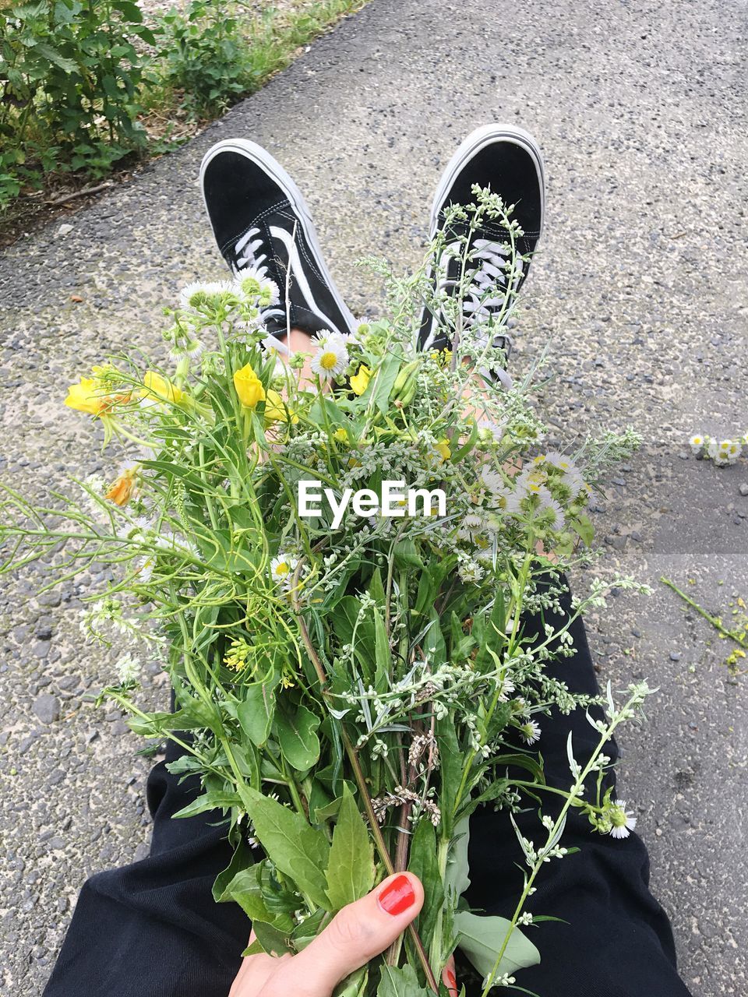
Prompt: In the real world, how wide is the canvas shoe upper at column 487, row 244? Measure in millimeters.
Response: 96 millimeters

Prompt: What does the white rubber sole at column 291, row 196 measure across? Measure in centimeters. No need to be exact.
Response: 9 centimeters

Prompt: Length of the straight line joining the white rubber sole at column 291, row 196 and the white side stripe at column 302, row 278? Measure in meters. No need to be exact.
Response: 0.10 meters

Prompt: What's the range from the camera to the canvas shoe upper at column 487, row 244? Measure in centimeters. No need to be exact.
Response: 92 centimeters

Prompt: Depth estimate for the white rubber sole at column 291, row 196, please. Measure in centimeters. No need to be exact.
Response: 100 centimeters

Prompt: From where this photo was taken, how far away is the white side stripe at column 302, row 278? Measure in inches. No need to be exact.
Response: 38 inches

